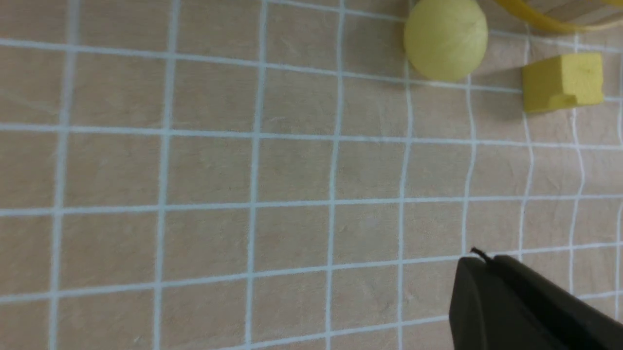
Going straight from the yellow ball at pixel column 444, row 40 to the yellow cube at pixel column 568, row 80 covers four inches.
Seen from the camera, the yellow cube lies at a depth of eleven inches.
